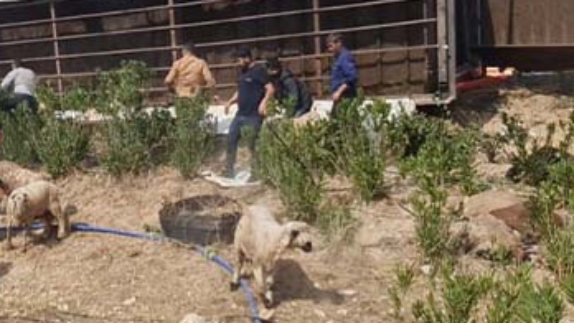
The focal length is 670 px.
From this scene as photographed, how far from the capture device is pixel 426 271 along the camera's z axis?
5.18m

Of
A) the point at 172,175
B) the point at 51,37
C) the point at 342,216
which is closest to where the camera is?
the point at 342,216

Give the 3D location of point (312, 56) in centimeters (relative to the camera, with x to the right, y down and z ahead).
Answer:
(32, -140, 902)

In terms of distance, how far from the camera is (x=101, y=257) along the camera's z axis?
589 cm

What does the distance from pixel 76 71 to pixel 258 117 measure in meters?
4.50

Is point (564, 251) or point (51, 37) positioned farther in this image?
point (51, 37)

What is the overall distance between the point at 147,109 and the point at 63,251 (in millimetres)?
2280

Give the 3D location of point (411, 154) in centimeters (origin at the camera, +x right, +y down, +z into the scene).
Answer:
(119, -9, 698)

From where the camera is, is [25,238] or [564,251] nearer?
[564,251]

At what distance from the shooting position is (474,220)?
5493 millimetres

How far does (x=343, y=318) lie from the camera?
183 inches

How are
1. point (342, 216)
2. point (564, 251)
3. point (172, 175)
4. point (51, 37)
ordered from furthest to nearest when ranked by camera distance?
point (51, 37), point (172, 175), point (342, 216), point (564, 251)

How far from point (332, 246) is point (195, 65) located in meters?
3.37

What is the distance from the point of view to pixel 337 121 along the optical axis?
22.3ft

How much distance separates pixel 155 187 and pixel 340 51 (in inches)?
97.9

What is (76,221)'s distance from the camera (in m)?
6.68

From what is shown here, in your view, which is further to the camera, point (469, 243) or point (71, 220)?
point (71, 220)

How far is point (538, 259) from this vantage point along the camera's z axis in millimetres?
5193

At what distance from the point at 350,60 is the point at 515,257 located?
116 inches

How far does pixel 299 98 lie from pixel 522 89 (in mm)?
3327

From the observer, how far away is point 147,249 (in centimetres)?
592

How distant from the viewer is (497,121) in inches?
343

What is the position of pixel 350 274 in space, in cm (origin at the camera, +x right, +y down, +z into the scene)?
(45, 84, 533)
